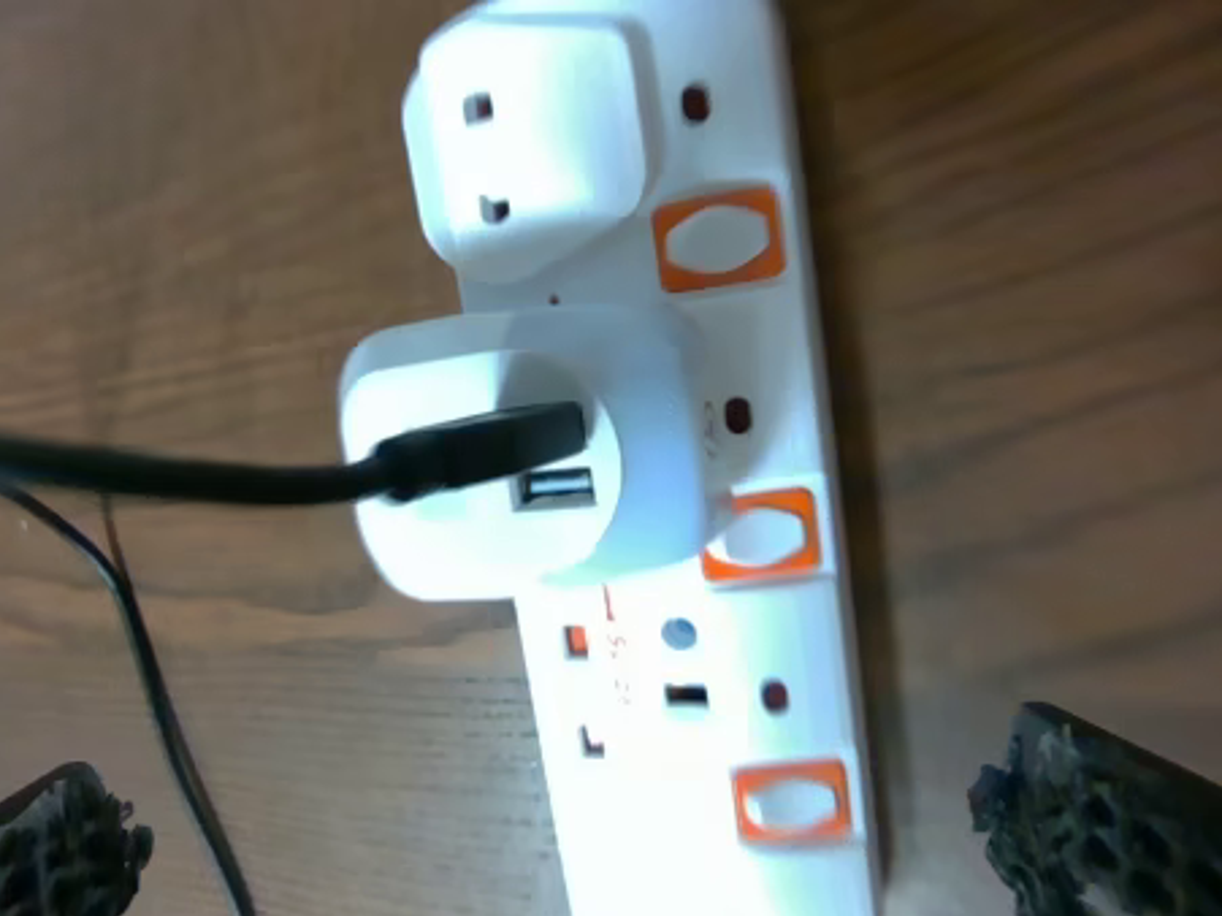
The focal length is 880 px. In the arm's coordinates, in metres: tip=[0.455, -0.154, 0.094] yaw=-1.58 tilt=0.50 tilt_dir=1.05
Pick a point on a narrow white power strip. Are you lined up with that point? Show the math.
Narrow white power strip: pixel (689, 659)
Spot straight below the gripper: (711, 595)
Gap right in the picture ≈ -0.004 m
Gap up in the picture ≈ -0.014 m
Picture right, in the arm's axes = (cos(yaw), sin(yaw)) = (cos(-1.58), sin(-1.58)) = (-0.009, -1.000)
Picture up, in the arm's axes = (-sin(yaw), cos(yaw)) = (1.000, -0.009)
Move = gap right × picture right + gap up × picture up = -0.004 × (-0.009, -1.000) + (-0.014) × (1.000, -0.009) = (-0.014, 0.004) m
Goal = tip + move = (0.455, -0.154) + (-0.014, 0.004) = (0.441, -0.150) m
Distance to move = √((-0.014)² + 0.004²) = 0.015 m
Lined up (within 0.02 m)? 0.015 < 0.02, so yes
